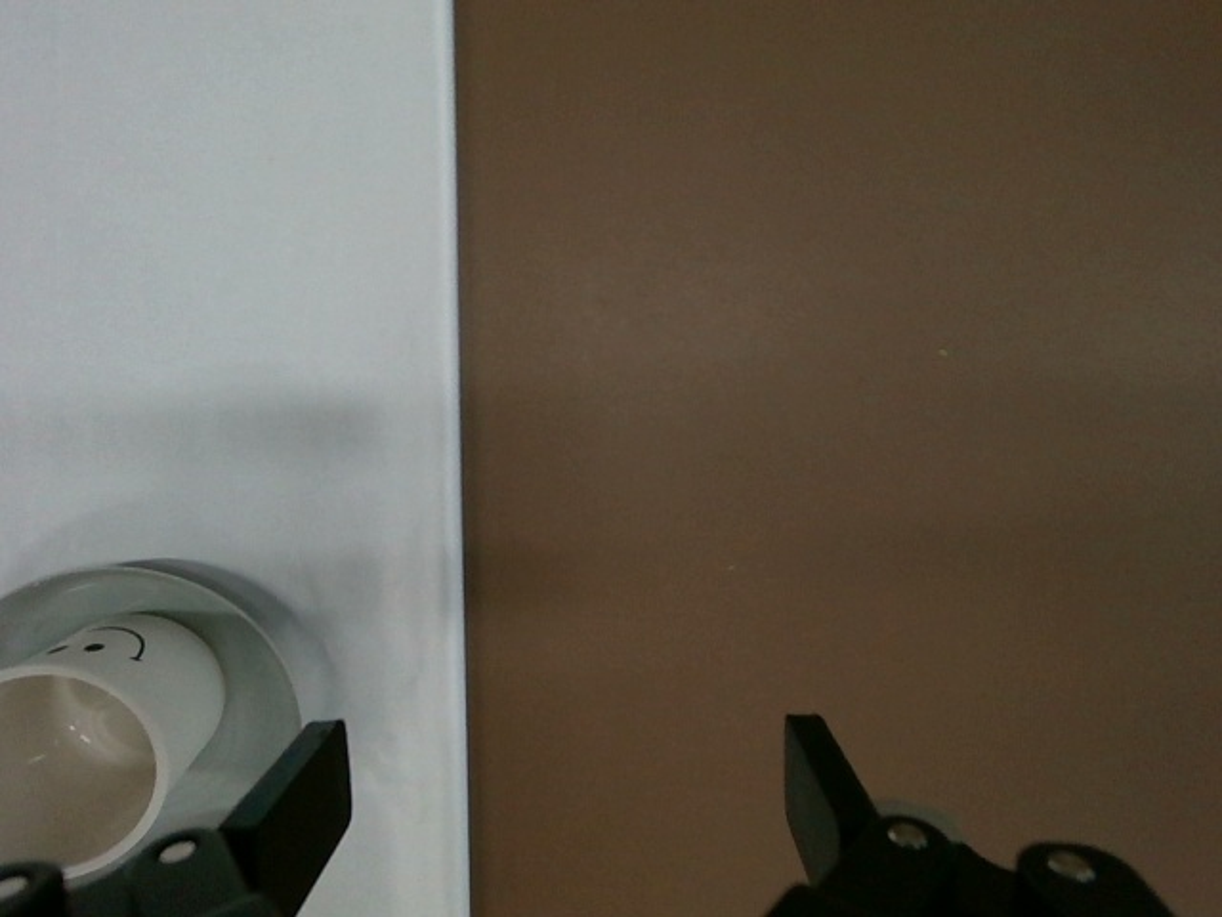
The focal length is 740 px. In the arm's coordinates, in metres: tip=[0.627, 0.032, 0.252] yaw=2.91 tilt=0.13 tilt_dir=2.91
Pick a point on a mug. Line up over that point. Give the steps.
Mug: at (96, 726)
Where the gripper would land: (534, 516)
Offset right in the image ≈ -0.239 m
Offset up in the image ≈ -0.107 m
Image right, in the arm's axes = (cos(yaw), sin(yaw)) = (cos(2.91), sin(2.91)) = (-0.973, 0.230)
Image up, in the arm's axes = (-sin(yaw), cos(yaw)) = (-0.230, -0.973)
Move = offset right × image right + offset up × image up = -0.239 × (-0.973, 0.230) + (-0.107) × (-0.230, -0.973) = (0.257, 0.049) m
Target = tip + move = (0.627, 0.032) + (0.257, 0.049) = (0.884, 0.081) m
Length of the move = √(0.257² + 0.049²) = 0.262 m
Lined up before the move (within 0.02 m)? 0.262 ≥ 0.02, so no
